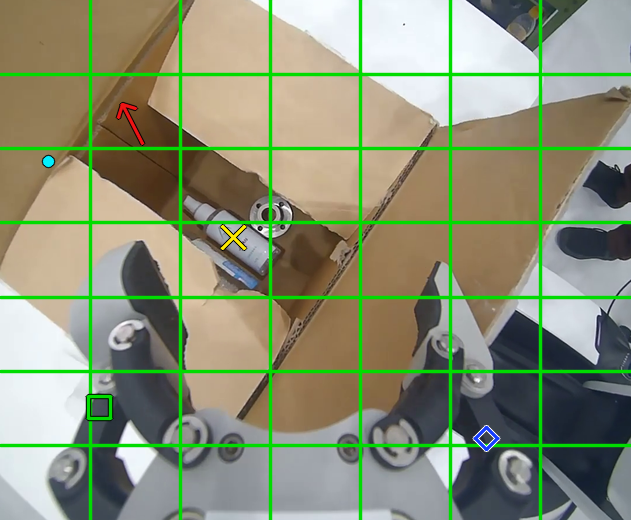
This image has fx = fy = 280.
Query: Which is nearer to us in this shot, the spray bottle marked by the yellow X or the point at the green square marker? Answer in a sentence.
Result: Looking at the spray bottle marked by the yellow X and the point at the green square marker, the camera sits closer to the point at the green square marker.
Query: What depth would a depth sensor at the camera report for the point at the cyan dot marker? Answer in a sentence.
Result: The distance from the camera to the point at the cyan dot marker is 196 mm.
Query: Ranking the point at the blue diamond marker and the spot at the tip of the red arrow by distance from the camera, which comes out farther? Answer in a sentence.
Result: Comparing how far the point at the blue diamond marker and the spot at the tip of the red arrow are from the camera, the farther is the spot at the tip of the red arrow.
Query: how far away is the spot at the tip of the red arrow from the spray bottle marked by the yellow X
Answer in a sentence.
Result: A string stretched from the spray bottle marked by the yellow X to the spot at the tip of the red arrow would measure 161 mm.
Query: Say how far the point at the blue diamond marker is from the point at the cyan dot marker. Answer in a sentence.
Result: The distance separating the point at the blue diamond marker and the point at the cyan dot marker is roughly 312 mm.
